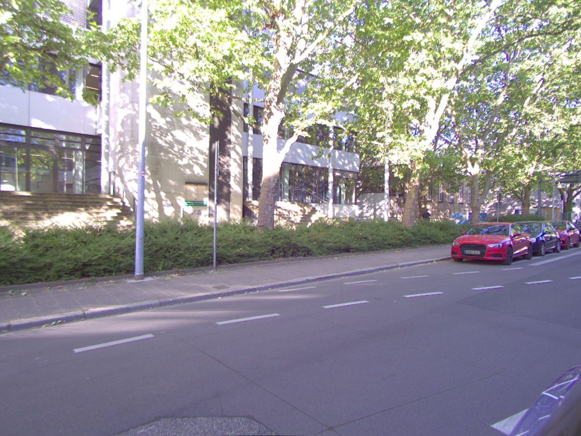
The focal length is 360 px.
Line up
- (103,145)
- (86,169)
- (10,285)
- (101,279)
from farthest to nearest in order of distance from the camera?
(86,169) → (103,145) → (101,279) → (10,285)

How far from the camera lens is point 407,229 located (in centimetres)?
1670

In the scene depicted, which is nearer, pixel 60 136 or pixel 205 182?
pixel 205 182

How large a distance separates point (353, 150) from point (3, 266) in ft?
109

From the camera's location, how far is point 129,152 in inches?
629

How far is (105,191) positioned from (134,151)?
216 cm

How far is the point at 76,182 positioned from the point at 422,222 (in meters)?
19.7

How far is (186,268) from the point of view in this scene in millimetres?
8783

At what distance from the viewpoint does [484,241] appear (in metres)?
12.7

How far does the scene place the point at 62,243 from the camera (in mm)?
7497

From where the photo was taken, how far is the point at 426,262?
42.3ft

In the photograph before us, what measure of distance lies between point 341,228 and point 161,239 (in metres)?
8.26

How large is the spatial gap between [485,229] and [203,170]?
12810 mm

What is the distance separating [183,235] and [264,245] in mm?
2401

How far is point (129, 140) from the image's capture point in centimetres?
1599

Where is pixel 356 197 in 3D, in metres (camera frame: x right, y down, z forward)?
(7.72, -2.35, 43.29)

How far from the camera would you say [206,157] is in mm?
18095

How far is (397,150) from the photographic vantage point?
50.8ft

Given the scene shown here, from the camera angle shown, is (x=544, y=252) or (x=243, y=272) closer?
(x=243, y=272)

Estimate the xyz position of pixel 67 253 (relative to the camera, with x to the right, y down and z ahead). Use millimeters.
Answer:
(-4625, 712, 7171)

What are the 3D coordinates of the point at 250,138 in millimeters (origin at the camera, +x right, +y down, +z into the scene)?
(-2407, -4516, 21291)

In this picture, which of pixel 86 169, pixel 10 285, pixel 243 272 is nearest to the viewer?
pixel 10 285

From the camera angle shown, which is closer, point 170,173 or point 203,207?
point 170,173
